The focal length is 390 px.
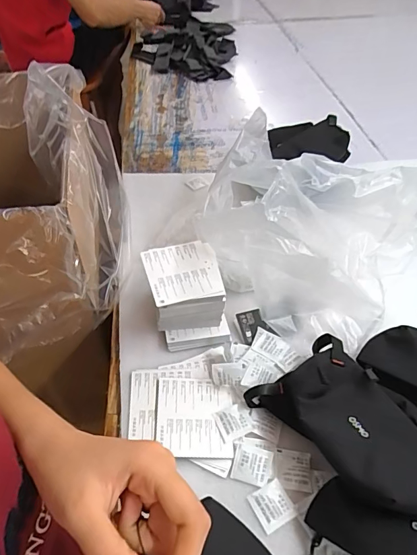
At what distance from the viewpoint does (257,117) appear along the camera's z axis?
2.334 feet

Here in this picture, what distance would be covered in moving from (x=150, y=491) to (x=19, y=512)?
0.089 meters

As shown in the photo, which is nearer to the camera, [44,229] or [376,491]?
[376,491]

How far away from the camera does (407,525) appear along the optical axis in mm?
365

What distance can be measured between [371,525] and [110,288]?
430mm

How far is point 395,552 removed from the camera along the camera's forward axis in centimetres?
35.5

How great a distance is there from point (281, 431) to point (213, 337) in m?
0.151

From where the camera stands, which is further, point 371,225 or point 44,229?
point 371,225

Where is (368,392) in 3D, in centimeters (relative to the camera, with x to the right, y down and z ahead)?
(18.0, 13.2, 45.5)

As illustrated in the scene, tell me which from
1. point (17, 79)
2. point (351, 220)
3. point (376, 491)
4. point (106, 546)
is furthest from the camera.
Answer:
point (17, 79)

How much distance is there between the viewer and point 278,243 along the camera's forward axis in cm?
50.2

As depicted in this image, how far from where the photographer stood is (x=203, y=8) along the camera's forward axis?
1.964m

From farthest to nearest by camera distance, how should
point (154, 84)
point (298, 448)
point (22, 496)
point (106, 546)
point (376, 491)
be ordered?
point (154, 84)
point (298, 448)
point (376, 491)
point (22, 496)
point (106, 546)

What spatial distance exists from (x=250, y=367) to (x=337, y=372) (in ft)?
0.333

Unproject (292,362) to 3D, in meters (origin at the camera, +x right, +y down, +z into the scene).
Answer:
(0.111, 0.115, 0.533)

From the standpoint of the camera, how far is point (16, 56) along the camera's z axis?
4.874ft

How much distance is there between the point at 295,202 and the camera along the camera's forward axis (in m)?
0.522

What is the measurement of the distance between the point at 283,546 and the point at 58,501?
28.6 cm

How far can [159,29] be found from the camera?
5.131 ft

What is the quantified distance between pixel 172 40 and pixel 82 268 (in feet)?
4.166

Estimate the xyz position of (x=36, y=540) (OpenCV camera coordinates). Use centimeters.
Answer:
(-11.2, 16.9, 23.9)

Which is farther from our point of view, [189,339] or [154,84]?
[154,84]

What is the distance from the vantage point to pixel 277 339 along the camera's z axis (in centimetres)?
55.6
